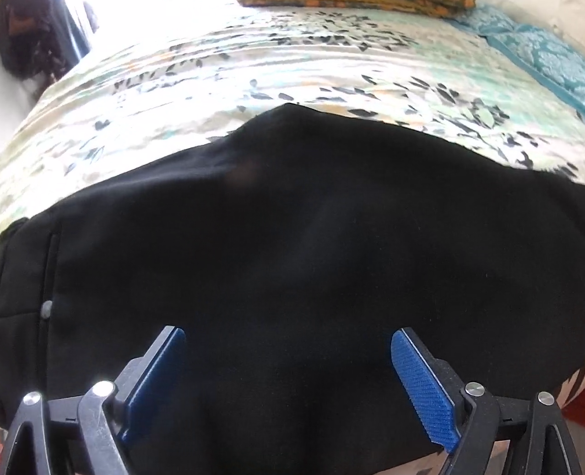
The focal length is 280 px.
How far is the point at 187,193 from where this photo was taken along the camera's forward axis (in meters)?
0.166

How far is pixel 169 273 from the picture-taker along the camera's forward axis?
142mm

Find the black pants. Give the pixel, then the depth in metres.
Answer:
(291, 248), 0.157 metres

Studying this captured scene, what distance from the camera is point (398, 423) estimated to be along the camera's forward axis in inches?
4.15

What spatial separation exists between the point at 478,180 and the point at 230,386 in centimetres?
22.9

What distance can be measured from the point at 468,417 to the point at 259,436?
8.8cm

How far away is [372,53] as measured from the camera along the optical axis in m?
0.430

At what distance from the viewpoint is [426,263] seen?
0.153 m

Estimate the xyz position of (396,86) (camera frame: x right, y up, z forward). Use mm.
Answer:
(144, 211, 334)

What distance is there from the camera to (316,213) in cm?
17.0

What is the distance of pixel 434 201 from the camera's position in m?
0.179

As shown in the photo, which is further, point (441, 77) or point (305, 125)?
point (441, 77)

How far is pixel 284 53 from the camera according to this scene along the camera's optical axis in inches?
15.97

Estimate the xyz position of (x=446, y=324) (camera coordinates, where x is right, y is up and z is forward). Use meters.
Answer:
(0.085, -0.046, 0.133)

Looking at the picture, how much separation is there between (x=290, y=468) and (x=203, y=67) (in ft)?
1.647

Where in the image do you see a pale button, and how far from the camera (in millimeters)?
(47, 310), 119 millimeters

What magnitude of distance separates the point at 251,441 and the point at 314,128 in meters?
0.202

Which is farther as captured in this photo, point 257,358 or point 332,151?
point 332,151

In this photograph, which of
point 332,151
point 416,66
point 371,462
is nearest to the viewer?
point 371,462
